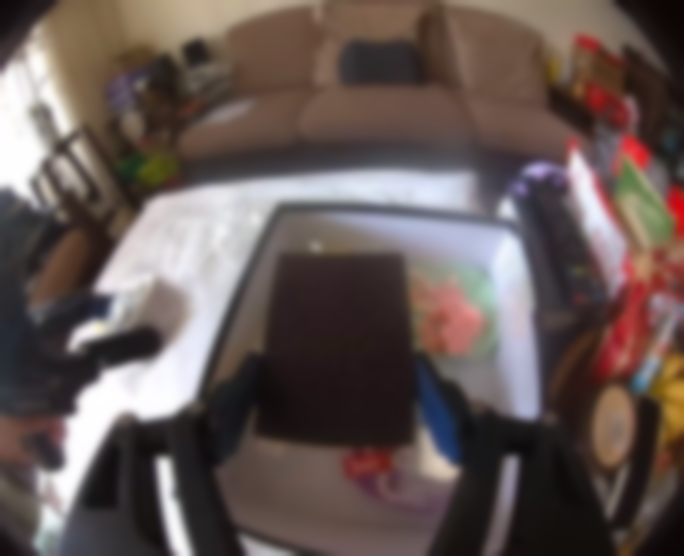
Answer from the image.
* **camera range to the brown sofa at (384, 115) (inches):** 30
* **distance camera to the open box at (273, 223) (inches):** 11
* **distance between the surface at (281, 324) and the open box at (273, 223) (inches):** 8
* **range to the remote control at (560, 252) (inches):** 8
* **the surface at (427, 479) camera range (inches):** 8
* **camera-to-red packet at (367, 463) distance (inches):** 9
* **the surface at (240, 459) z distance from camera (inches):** 9
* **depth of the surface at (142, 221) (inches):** 22
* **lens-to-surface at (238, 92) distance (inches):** 45
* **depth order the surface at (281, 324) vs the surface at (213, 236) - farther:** surface at (213, 236)
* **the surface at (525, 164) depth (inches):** 29
